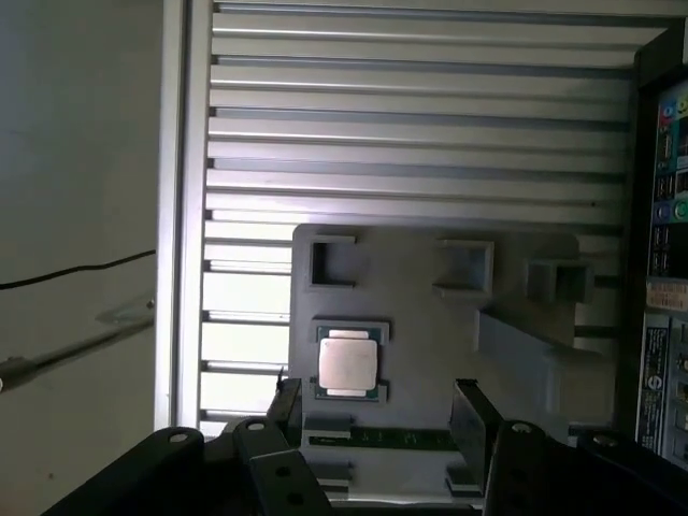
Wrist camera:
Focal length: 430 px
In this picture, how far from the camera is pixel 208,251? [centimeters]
33.1 centimeters
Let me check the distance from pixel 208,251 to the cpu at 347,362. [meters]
0.138 meters
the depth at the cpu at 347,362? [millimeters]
310 millimeters
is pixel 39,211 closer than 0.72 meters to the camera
no
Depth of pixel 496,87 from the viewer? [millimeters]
322 millimeters
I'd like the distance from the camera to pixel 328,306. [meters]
0.323 meters
